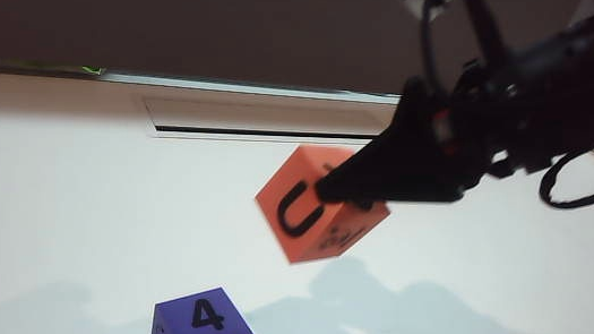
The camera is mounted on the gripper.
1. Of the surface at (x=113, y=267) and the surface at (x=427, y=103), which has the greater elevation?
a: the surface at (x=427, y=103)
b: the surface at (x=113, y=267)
a
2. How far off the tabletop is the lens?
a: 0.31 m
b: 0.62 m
a
